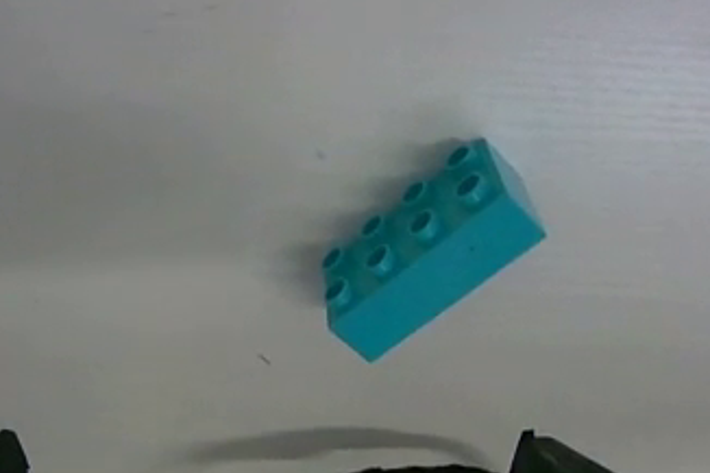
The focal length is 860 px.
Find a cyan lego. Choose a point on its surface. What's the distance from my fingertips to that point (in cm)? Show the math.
Where the fingertips would meet: pixel (265, 454), depth ~ 14.9 cm
Cyan lego: pixel (462, 225), depth ~ 22.4 cm
Ahead = object depth - fingertip depth = 22.4 - 14.9 = 7.5 cm
Right of the fingertips ~ 4.8 cm
Down from the fingertips ~ -5.0 cm
Total distance = sqrt(ahead**2 + right**2 + down**2) = sqrt(7.5**2 + 4.8**2 + (-5.0)**2) = 10.2 cm
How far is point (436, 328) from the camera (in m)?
0.284
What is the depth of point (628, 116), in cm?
23.7
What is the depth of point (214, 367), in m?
0.293
